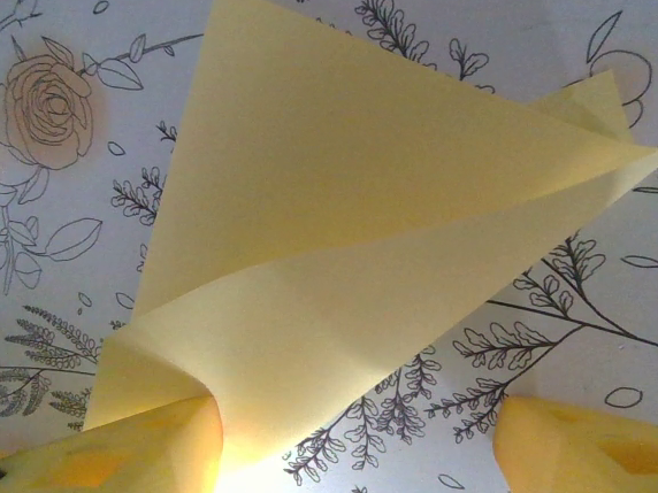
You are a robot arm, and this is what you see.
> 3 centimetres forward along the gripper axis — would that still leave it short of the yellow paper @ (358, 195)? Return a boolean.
False
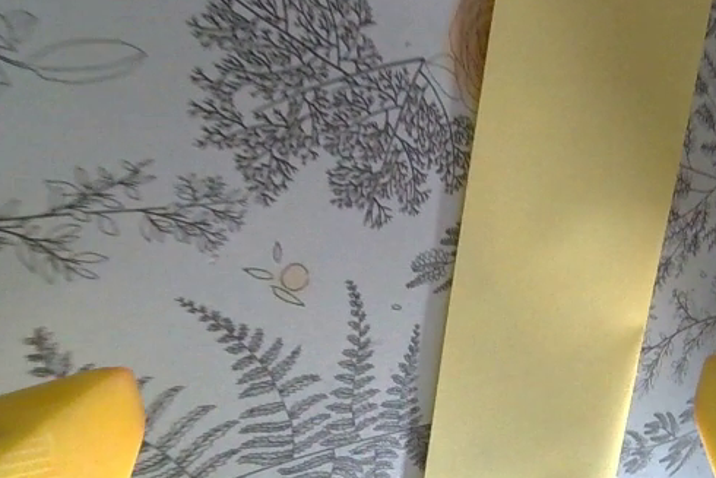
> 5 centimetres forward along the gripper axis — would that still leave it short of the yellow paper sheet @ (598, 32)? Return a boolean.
True
